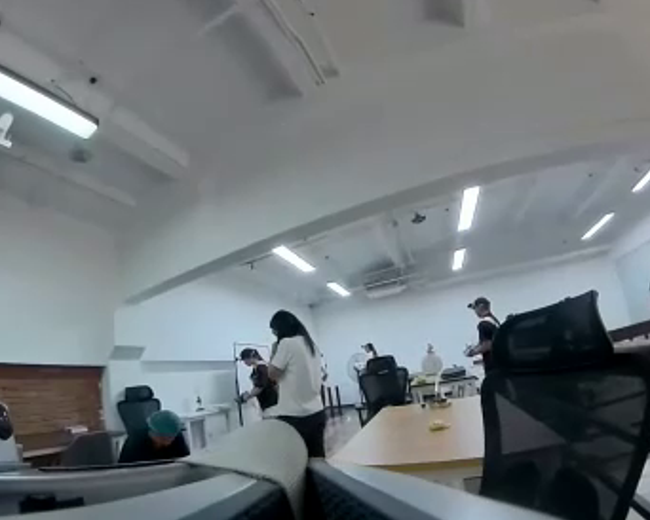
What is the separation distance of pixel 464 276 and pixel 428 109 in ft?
16.003

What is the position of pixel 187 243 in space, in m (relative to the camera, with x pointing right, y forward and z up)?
(-1.321, 2.637, 0.193)

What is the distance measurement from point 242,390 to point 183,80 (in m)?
4.154

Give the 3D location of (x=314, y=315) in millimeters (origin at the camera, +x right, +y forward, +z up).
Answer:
(-247, 6910, -1353)

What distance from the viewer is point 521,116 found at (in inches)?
70.97

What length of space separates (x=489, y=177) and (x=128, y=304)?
3776 millimetres

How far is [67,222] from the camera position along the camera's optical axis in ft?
8.935

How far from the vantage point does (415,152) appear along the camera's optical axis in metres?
2.007

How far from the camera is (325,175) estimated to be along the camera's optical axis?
222.6cm

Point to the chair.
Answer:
(576, 399)

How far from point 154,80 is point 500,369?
3030 mm

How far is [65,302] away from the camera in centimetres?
243.1

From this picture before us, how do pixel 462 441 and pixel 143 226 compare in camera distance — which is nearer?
pixel 462 441

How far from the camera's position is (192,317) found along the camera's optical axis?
4059mm

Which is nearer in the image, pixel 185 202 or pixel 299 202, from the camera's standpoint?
pixel 299 202

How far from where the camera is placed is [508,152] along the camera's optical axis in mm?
1771

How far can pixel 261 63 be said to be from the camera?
7.528 ft

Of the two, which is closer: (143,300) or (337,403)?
(143,300)
